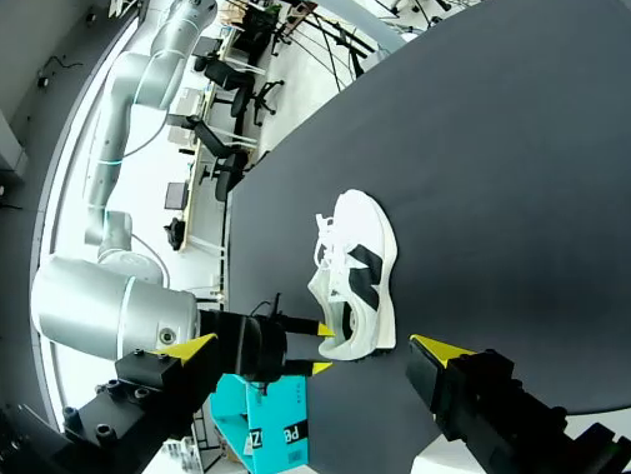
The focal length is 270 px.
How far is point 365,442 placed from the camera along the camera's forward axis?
400mm

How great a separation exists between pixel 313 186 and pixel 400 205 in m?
0.275

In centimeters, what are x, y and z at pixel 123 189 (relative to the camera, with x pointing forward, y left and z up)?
(263.4, 241.1, 60.4)

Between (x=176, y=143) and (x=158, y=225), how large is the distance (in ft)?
3.728

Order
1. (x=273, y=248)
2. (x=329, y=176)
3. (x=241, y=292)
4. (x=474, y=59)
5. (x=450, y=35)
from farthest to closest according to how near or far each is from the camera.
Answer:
(x=241, y=292) → (x=273, y=248) → (x=329, y=176) → (x=450, y=35) → (x=474, y=59)

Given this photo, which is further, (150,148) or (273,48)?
(273,48)

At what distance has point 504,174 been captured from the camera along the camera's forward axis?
28.2 cm

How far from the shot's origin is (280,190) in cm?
79.0

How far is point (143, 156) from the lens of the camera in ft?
9.267

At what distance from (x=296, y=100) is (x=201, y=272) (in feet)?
7.555

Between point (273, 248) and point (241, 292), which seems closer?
point (273, 248)

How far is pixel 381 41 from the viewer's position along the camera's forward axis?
2.561ft

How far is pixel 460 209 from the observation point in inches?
13.24

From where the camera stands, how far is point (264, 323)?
9.63 inches

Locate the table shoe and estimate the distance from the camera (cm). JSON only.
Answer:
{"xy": [357, 273], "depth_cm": 39.5}

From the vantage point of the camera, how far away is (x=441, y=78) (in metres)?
0.365

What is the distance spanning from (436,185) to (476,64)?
23.1 centimetres

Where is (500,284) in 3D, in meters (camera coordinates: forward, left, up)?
(0.275, -0.238, -0.060)
